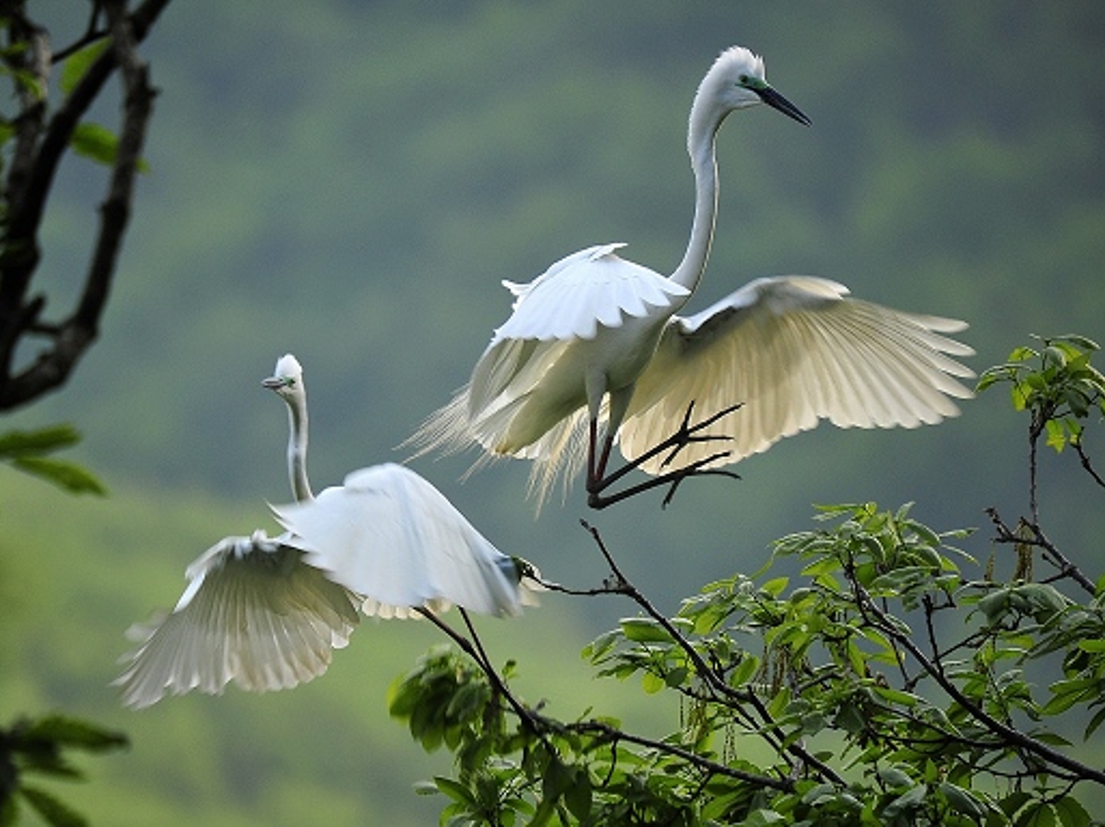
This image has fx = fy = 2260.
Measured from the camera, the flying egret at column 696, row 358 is 3.70 m away.
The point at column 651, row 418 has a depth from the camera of 3.85 m.
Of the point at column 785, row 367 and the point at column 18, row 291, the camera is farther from the point at column 785, row 367.
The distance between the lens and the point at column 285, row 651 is 3.42 m.
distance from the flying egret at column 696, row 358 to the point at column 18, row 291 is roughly 2.18 m
